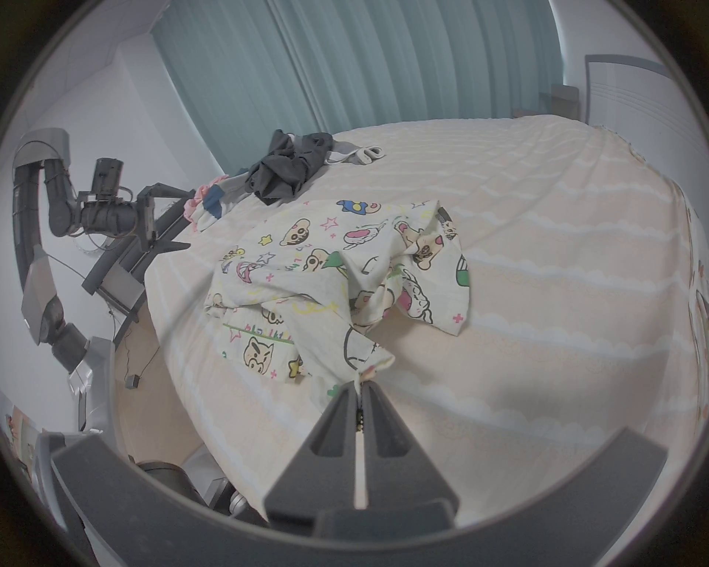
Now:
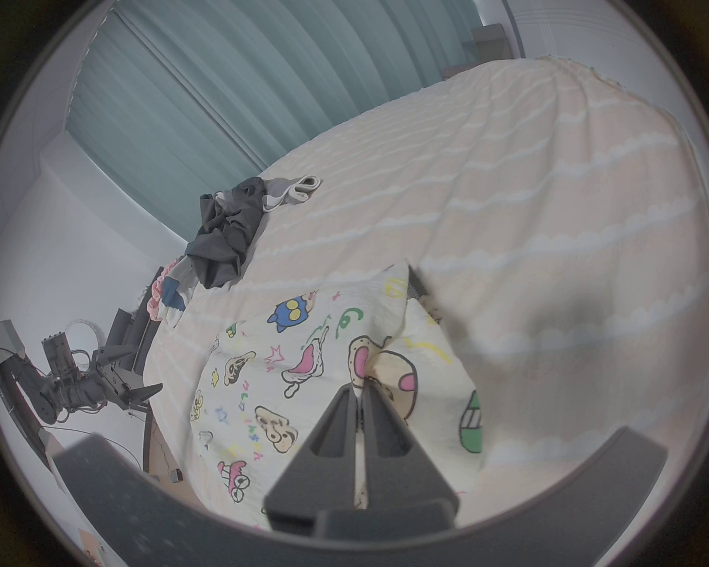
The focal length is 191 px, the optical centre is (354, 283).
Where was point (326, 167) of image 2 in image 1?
[391, 147]
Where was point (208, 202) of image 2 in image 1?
[283, 136]
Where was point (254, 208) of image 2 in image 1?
[319, 156]
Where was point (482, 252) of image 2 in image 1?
[492, 214]
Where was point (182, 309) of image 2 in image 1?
[217, 217]
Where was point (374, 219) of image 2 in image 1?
[423, 184]
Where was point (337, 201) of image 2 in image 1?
[396, 169]
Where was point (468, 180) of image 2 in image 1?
[496, 180]
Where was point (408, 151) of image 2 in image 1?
[461, 155]
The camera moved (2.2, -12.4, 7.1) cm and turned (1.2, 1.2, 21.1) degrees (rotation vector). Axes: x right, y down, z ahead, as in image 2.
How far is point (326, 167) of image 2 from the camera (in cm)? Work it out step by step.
Same point in image 1: (391, 147)
Lens distortion: too large to triangulate
Depth by eye ~ 48.9 cm
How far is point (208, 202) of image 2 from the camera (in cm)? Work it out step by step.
Same point in image 1: (283, 136)
Lens distortion: too large to triangulate
Depth by eye ~ 45.4 cm
